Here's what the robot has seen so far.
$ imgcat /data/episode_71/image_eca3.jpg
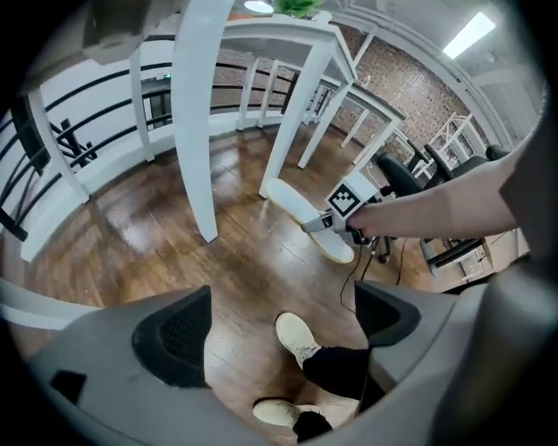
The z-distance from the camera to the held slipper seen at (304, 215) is 387 mm.
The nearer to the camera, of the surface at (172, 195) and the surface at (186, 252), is the surface at (186, 252).
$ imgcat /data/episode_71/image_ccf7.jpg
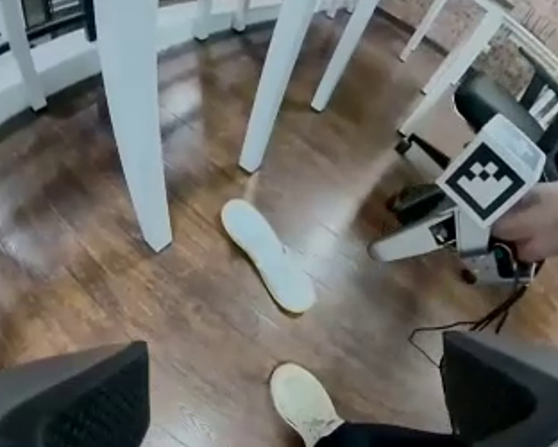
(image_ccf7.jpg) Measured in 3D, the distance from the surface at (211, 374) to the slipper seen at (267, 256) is 330 mm.
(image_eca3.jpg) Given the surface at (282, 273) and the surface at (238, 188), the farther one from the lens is the surface at (238, 188).
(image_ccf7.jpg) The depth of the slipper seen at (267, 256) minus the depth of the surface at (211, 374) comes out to 156 mm.
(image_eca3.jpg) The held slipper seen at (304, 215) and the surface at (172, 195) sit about 689 mm from each other.
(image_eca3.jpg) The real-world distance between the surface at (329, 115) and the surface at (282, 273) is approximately 1043 mm.
